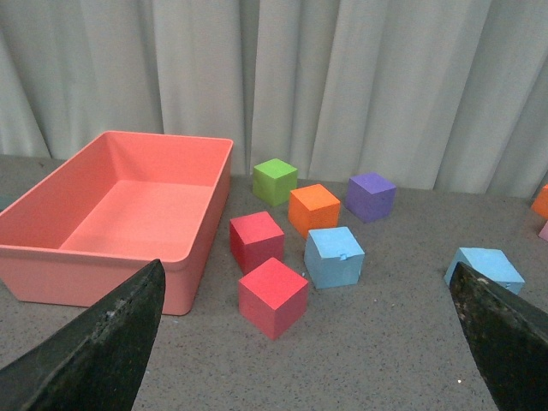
fingertip distance (the blue block at (x=334, y=254)): 34.7 centimetres
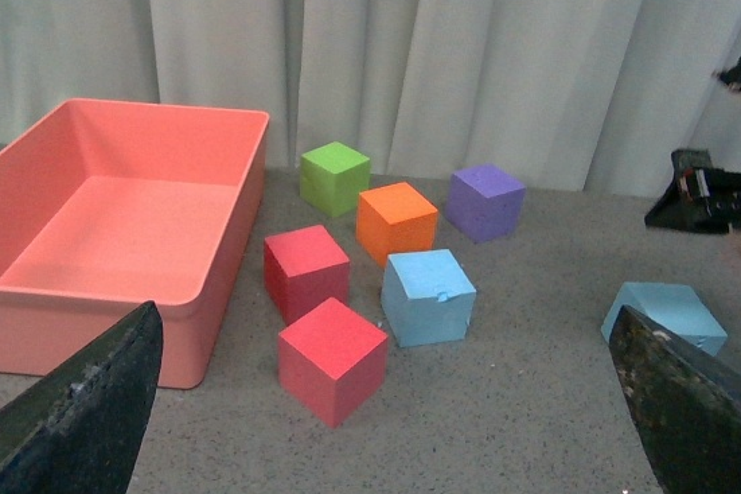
fingertip distance (the blue block at (x=673, y=304)): 43.7 centimetres
